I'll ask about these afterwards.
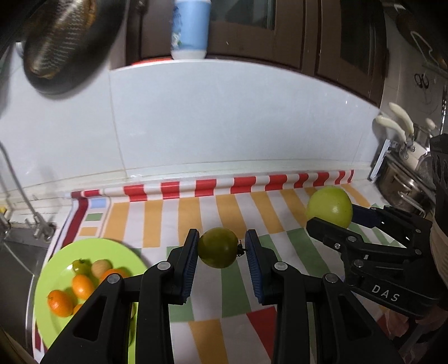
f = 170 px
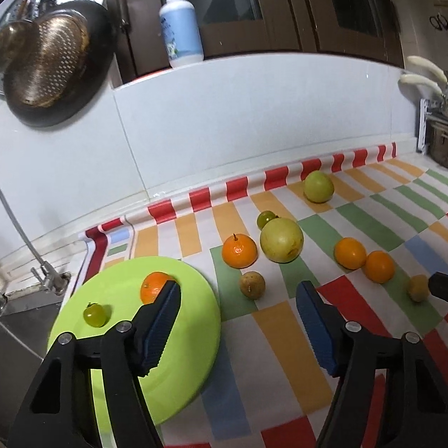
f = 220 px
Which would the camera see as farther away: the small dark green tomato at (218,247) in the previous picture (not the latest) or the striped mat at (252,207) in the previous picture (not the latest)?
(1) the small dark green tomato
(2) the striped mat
2
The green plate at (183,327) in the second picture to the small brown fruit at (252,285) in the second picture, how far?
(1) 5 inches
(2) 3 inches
2
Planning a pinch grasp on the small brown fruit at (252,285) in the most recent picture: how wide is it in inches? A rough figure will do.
1 inch
